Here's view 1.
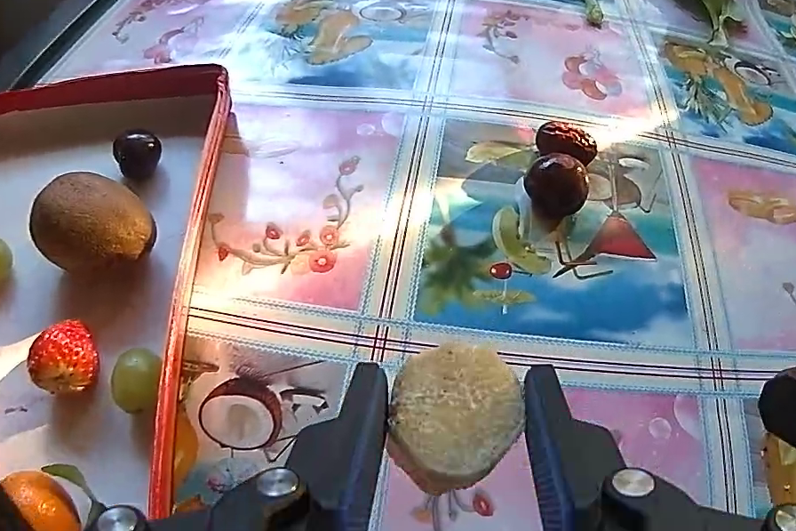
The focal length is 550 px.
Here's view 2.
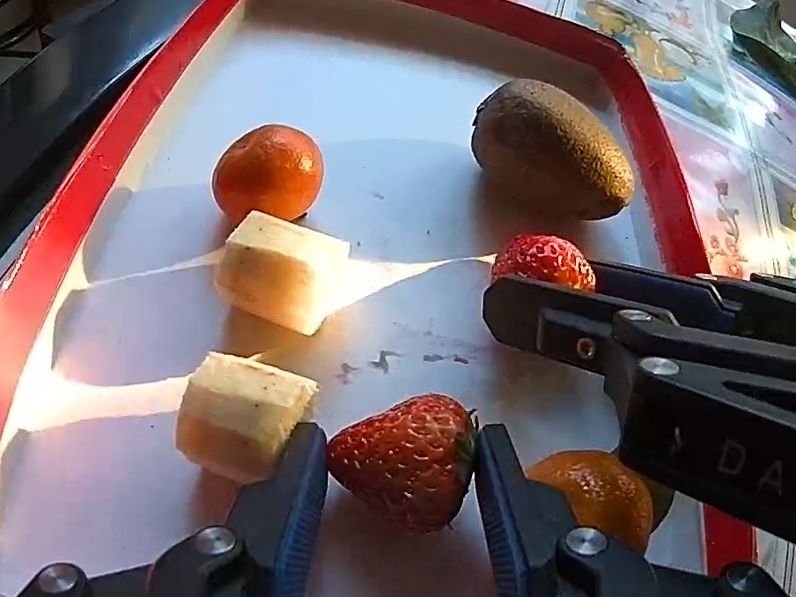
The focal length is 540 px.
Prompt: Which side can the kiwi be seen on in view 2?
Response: Right

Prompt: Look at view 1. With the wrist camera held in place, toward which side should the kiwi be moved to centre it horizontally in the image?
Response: Right

